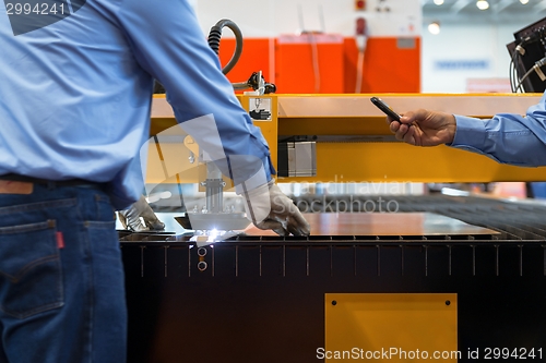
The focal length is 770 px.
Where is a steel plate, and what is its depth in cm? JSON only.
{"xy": [382, 226], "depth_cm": 221.6}
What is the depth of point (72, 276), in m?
1.596
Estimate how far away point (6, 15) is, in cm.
163.7
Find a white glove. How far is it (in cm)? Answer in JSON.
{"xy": [274, 210], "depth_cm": 192.5}
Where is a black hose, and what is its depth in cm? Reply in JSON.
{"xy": [216, 41], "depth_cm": 211.6}
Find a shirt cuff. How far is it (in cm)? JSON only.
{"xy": [469, 133], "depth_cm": 208.0}
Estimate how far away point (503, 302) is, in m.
1.894
